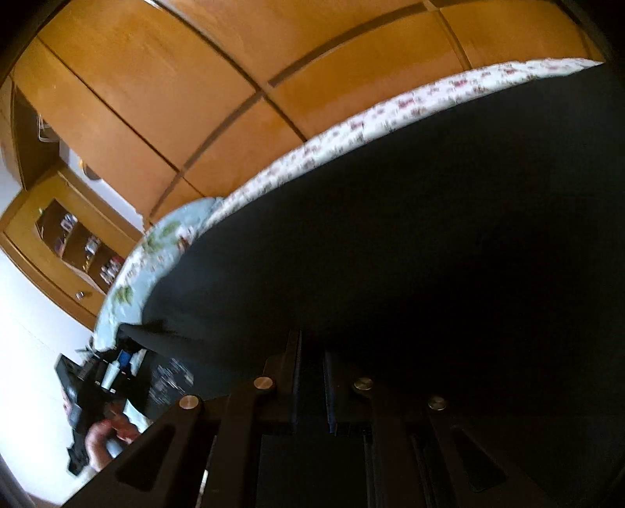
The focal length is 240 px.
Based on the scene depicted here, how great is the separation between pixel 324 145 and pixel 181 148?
0.423 metres

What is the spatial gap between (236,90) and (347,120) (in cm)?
24.6

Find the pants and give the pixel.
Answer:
(390, 254)

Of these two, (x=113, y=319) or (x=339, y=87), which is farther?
(x=113, y=319)

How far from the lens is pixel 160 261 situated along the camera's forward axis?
1.667 feet

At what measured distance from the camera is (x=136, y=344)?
10.12 inches

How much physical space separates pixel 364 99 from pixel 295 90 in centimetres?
13.7

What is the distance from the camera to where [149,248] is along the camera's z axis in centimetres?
54.2

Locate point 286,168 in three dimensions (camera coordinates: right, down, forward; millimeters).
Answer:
(-47, -194, 423)

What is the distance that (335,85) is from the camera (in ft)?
1.168

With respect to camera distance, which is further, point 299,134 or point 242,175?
point 242,175

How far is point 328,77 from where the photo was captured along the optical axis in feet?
1.133

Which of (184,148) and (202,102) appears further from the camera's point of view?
(184,148)

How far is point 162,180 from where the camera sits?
2.062ft

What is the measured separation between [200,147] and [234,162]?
106 millimetres

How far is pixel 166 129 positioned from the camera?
18.68 inches

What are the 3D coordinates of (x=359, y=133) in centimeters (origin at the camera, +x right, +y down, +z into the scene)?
(7.5, -21.1, 31.7)

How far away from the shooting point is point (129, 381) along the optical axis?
0.825 ft
